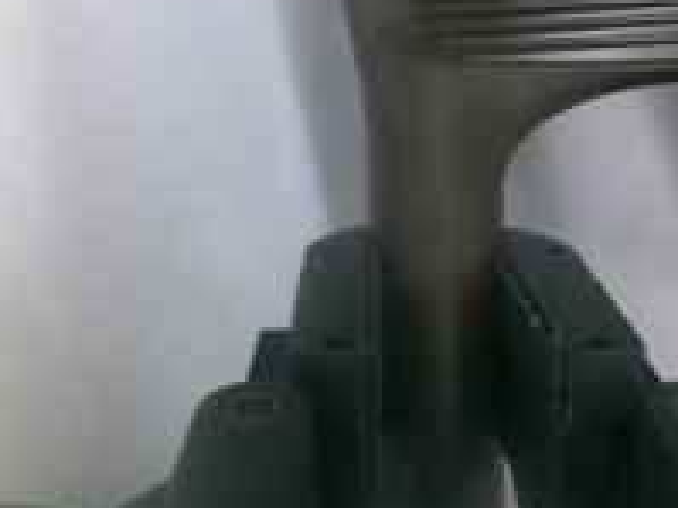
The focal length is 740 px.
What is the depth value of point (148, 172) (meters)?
0.146
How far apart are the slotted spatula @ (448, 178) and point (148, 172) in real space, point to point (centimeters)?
7.8
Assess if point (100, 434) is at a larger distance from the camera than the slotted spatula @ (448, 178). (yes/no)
Yes.
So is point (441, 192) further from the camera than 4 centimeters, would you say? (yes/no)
Yes.
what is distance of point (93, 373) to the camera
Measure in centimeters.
14.0
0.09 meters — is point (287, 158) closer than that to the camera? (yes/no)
No.
